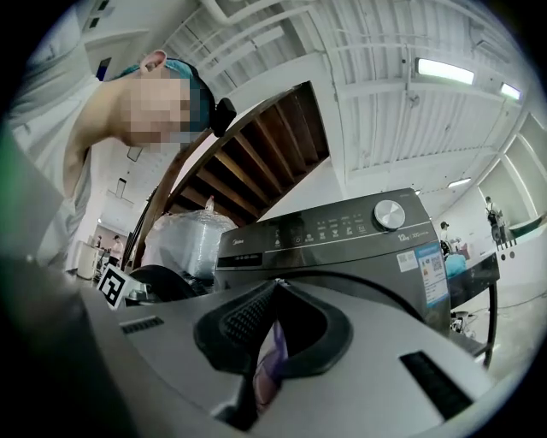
Range to pixel (385, 232)?
8.2 in
In terms of distance from the camera, does pixel (362, 254) exceed pixel (203, 240)? Return a boolean.
False
What's the difference between how far pixel (245, 173) is and how far pixel (225, 239) is from the camera?
46.9 in
what is distance of pixel (156, 196) to the camera
45.1 in
